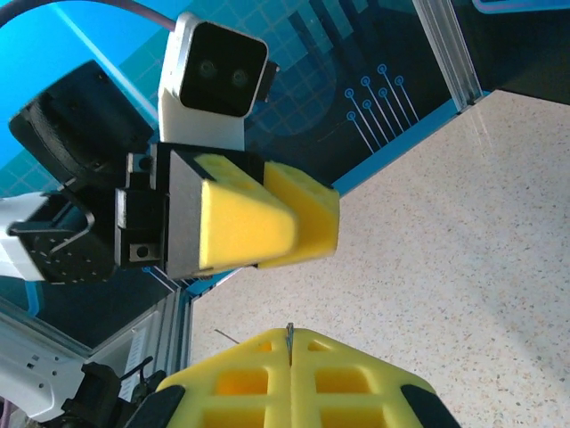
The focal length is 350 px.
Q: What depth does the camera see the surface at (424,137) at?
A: 656mm.
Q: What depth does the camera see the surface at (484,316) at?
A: 357mm.
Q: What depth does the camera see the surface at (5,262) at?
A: 262mm.
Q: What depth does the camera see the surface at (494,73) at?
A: 596mm.
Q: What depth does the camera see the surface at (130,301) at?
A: 791mm.
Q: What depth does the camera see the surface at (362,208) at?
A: 605mm.
